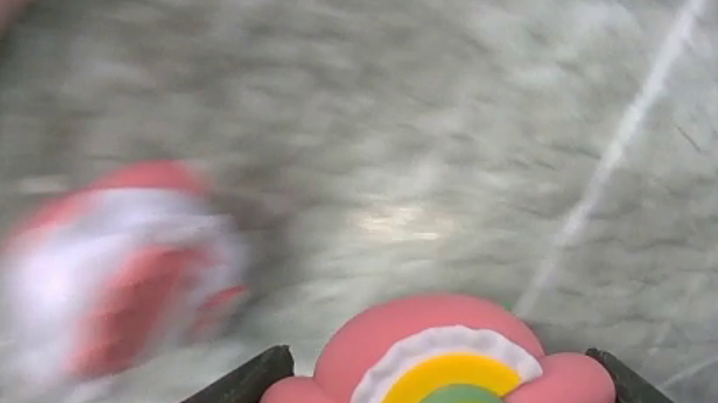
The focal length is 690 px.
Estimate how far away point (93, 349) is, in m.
0.14
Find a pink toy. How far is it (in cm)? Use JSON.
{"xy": [126, 267], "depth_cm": 13.6}
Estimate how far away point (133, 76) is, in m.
0.20
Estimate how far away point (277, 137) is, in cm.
18.9
